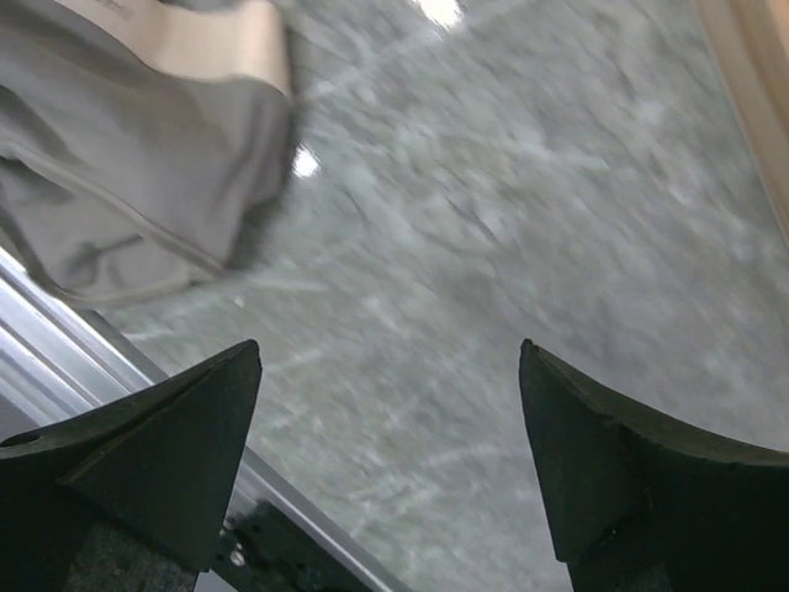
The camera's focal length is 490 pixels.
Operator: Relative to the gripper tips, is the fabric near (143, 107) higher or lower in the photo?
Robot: Higher
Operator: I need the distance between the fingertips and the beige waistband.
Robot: 19.2 cm
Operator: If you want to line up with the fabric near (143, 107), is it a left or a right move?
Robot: Left
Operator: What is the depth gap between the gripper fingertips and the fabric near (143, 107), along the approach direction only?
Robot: 11.0 cm
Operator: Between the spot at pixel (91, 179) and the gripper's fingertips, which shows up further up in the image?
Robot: The spot at pixel (91, 179)
